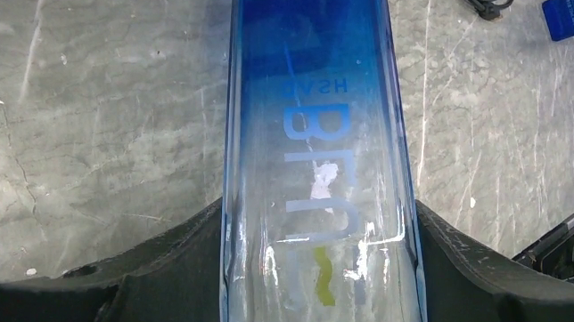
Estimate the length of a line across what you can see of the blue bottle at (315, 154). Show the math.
Actual size: about 5.8 cm
Endpoints: (226, 154), (406, 154)
Apparent size = 406 - 226 = 180 px
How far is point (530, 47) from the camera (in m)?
0.497
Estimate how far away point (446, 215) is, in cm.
33.3
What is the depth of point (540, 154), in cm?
47.8
